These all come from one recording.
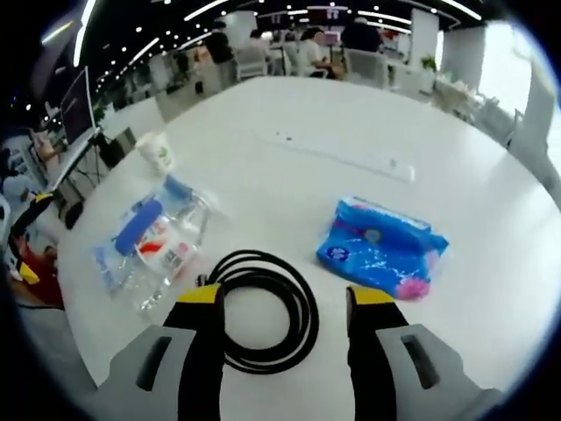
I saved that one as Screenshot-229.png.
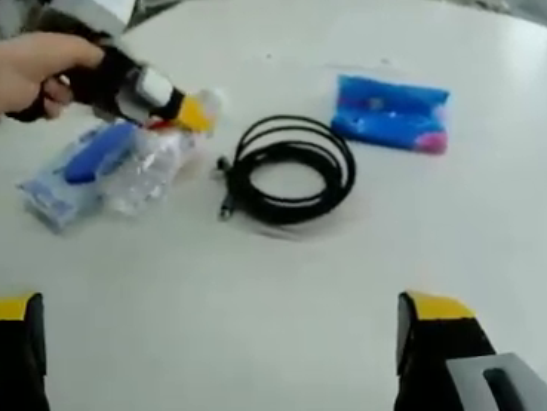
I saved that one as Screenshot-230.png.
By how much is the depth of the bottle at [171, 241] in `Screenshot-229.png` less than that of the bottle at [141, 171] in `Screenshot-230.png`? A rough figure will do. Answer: 4 inches
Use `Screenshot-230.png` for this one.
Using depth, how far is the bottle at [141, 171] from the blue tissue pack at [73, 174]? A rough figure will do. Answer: 5 inches
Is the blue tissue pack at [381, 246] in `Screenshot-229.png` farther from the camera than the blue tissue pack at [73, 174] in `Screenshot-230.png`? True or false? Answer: false
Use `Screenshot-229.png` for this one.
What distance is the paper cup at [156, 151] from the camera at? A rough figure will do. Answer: 11 inches
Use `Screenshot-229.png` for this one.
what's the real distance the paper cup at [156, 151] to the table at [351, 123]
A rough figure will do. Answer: 16 inches
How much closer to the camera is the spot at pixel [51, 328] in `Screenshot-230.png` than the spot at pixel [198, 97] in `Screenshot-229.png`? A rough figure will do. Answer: 130 inches
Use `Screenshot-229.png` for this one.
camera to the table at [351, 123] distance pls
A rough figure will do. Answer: 15 inches
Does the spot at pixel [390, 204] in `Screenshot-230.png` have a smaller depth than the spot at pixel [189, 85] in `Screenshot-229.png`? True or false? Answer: true
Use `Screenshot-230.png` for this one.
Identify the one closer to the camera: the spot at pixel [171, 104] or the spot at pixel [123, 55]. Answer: the spot at pixel [123, 55]
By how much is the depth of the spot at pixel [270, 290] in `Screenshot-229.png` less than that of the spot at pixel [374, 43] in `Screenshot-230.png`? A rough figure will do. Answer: 13 inches
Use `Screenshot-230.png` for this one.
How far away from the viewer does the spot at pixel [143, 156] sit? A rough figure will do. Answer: 10 inches
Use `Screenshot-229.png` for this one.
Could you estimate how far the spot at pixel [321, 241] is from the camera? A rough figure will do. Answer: 8 inches
